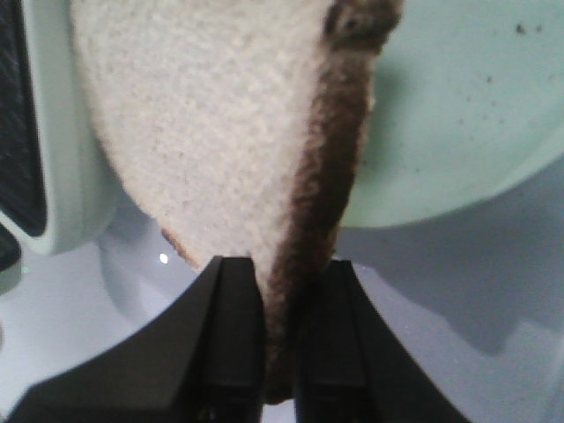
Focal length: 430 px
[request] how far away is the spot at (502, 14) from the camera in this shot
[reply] 11 cm.
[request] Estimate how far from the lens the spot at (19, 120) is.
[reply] 17 cm.
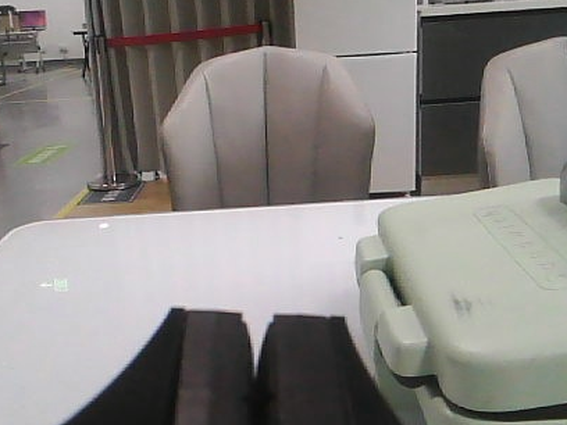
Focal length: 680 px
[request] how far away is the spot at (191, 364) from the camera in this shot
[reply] 10 cm.
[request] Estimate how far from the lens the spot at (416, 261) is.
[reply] 46 cm.
